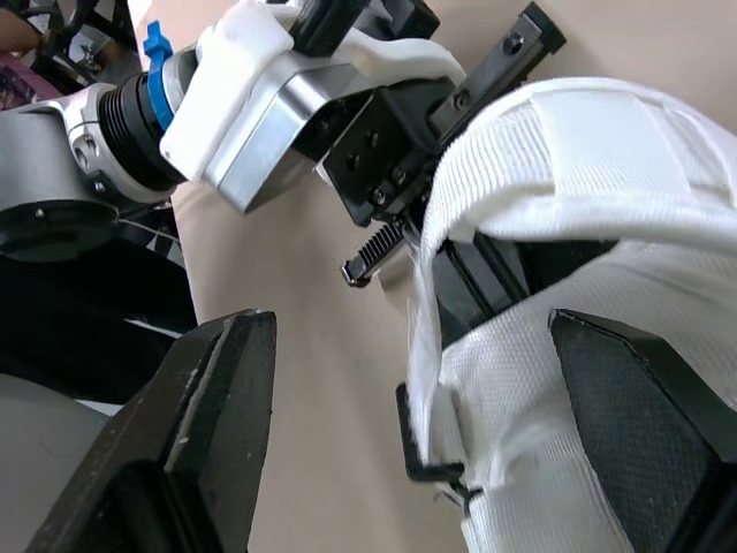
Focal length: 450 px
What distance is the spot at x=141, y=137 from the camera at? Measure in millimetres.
It's roughly 202 mm from the lens.
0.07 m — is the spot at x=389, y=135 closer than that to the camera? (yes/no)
no
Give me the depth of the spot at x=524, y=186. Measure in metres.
Depth: 0.082 m.
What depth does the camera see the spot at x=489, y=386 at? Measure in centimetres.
Around 10.8 cm.
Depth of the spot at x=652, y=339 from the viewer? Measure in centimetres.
7.5 cm or so.
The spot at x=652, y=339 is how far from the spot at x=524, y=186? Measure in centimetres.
Approximately 3.4 cm.
